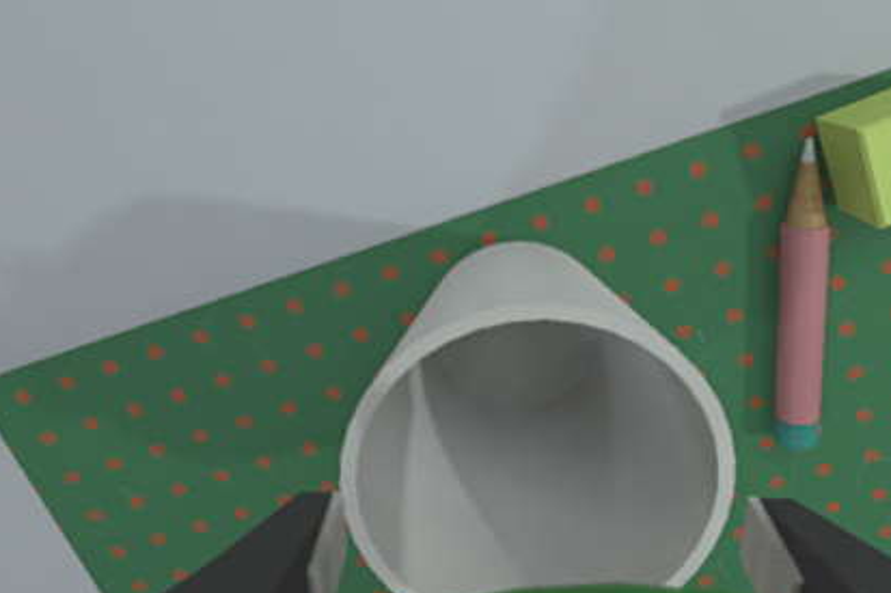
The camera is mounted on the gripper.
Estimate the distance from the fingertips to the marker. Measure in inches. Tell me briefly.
My estimate: 4.5 in.

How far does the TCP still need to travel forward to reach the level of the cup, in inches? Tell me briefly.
The cup is 3.0 in ahead.

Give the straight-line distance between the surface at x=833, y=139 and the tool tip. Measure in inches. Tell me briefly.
Approximately 5.0 in.

